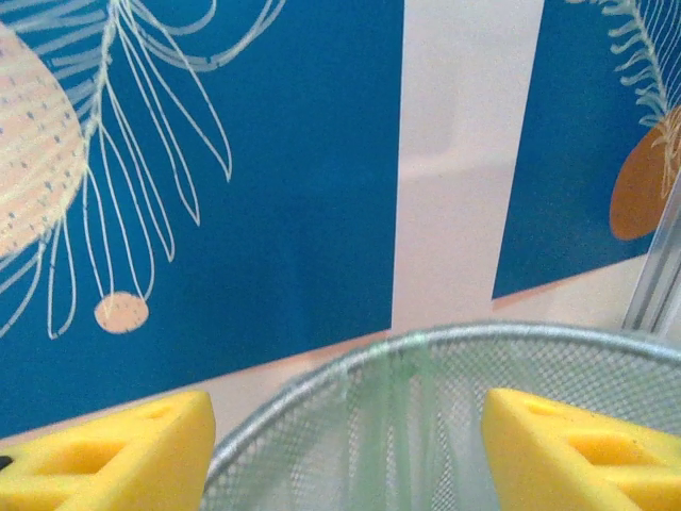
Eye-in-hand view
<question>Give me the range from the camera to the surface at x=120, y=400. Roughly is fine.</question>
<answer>Along the camera's viewing axis, the surface at x=120, y=400 is 34 centimetres out.</answer>
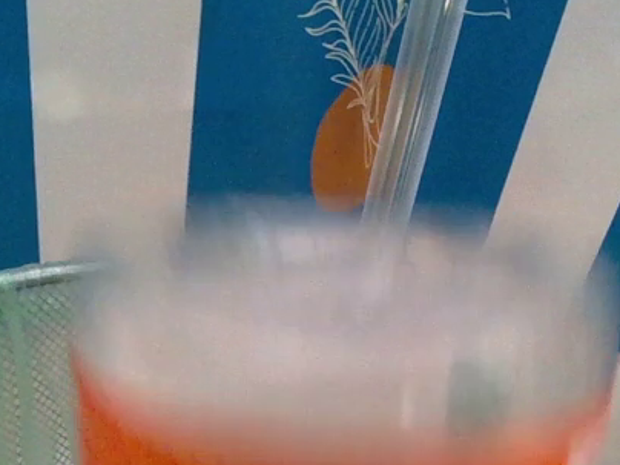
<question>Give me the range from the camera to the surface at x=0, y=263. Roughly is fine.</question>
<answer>Along the camera's viewing axis, the surface at x=0, y=263 is 41 centimetres out.</answer>
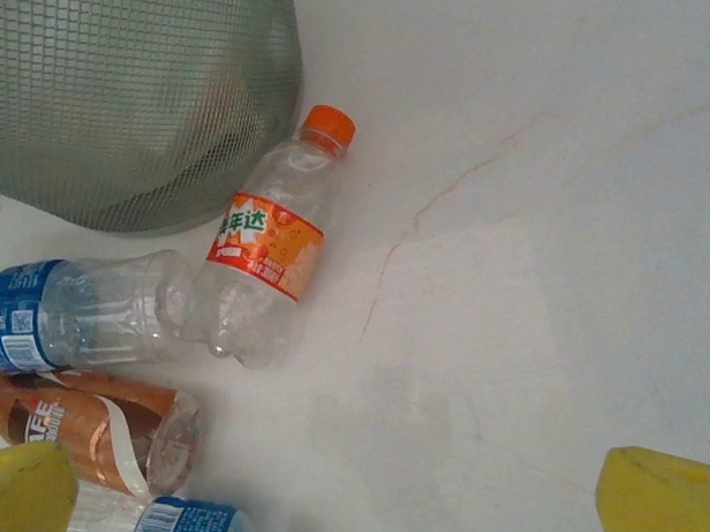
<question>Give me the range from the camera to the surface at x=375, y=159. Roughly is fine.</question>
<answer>Along the camera's viewing axis, the surface at x=375, y=159 is 35 centimetres out.</answer>
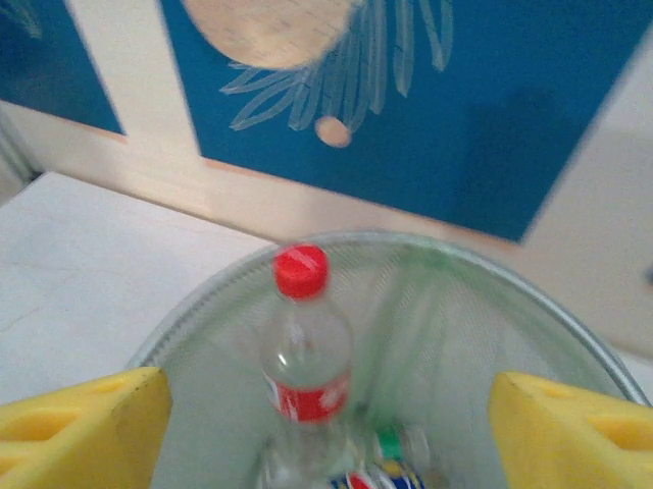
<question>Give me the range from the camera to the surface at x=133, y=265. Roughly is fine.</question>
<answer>Along the camera's viewing axis, the surface at x=133, y=265 is 58 centimetres out.</answer>
